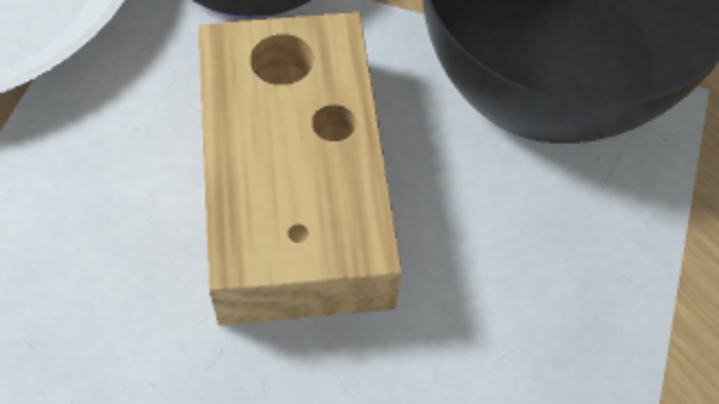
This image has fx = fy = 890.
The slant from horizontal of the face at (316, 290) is 88 degrees.
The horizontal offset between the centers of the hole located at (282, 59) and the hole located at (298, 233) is 0.078 m.
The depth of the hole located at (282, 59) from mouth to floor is 0.020 m.
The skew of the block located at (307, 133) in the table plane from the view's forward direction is 11 degrees.
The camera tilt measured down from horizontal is 61 degrees.
